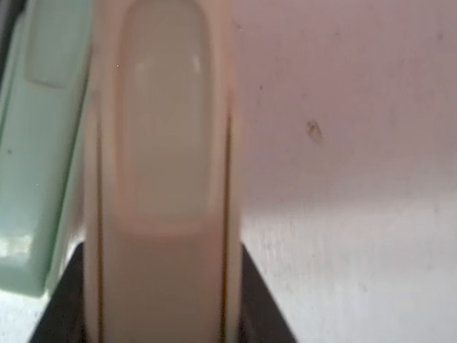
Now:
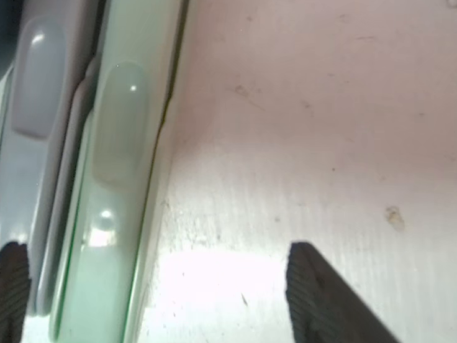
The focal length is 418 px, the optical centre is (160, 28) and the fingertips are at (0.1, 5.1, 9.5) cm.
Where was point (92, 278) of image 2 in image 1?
[18, 193]
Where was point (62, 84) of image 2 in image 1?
out of view
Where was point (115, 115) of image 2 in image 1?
[53, 6]
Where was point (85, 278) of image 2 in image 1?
[10, 194]
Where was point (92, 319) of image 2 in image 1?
[17, 240]
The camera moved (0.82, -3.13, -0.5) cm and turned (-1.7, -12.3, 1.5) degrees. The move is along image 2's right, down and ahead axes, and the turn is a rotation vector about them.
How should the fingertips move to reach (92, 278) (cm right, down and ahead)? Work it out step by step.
Same point in image 1: (18, 193)
Lens distortion: small
Without the rotation = (18, 193) rotated by (1.7, 12.3, -1.5) degrees = (118, 174)
Shift in y = 174 − 278 = -104 px
Pixels from centre = 174 − 28 = 146 px
Depth = (focal length × move down − pixels from centre × move ahead) ÷ shift = (418 × (-3.13) − 146 × (-0.5)) ÷ (-104) = (-1308.34 − (-73)) ÷ (-104) = -1235.34 ÷ (-104) = 11.9 cm
Right of the camera ≈ -1.9 cm
Down from the camera ≈ 6.6 cm
Offset = (right, down, depth) − fingertips = (-1.9, 6.6, 11.9) − (0.1, 5.1, 9.5) = (-2.0, 1.5, 2.4) cm
Between the fingers? no
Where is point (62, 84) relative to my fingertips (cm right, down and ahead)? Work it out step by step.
Same point in image 1: out of view, so can't triangulate
Estimated depth ≈ 12.7 cm
Right of the camera = (x − centre x) × depth ÷ focal length = (62 − 160) × 12.7 ÷ 418 = -3.0 cm
Down from the camera = (y − centre y) × depth ÷ focal length = (84 − 28) × 12.7 ÷ 418 = 1.7 cm
Offset = (right, down, depth) − fingertips = (-3.0, 1.7, 12.7) − (0.1, 5.1, 9.5) = (-3.1, -3.4, 3.2) cm
Between the fingers? no
